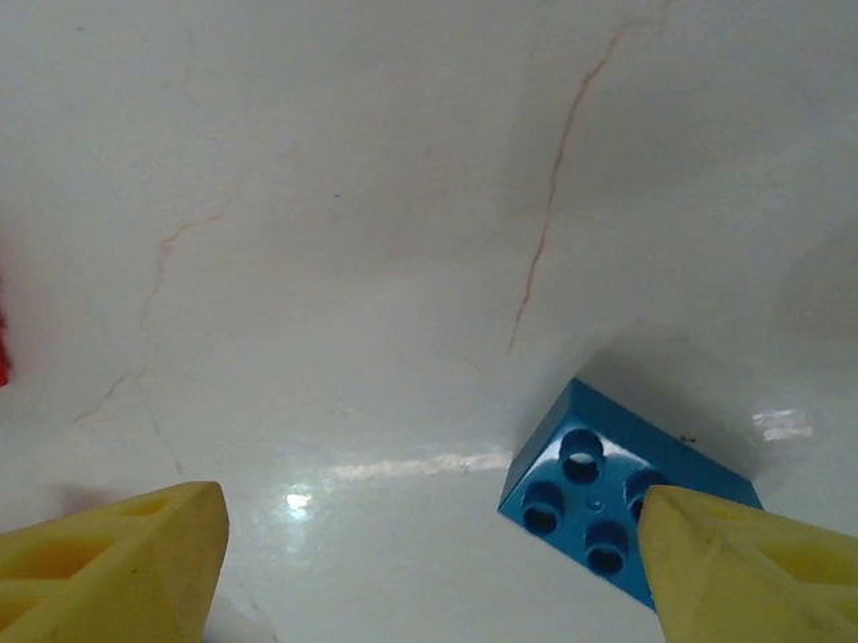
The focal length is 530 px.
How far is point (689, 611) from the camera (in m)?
0.078
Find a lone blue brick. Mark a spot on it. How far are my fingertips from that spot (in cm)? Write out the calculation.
Where the fingertips would meet: pixel (434, 509), depth ≈ 9.4 cm
Lone blue brick: pixel (624, 503), depth ≈ 10.9 cm
Ahead = object depth - fingertip depth = 10.9 - 9.4 = 1.5 cm
Right of the fingertips ≈ 4.0 cm
Down from the fingertips ≈ 0.4 cm
Distance = sqrt(ahead^2 + right^2 + down^2) = sqrt(1.5^2 + 4.0^2 + 0.4^2) = 4.3 cm
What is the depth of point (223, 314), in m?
0.151
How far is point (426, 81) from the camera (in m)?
0.115
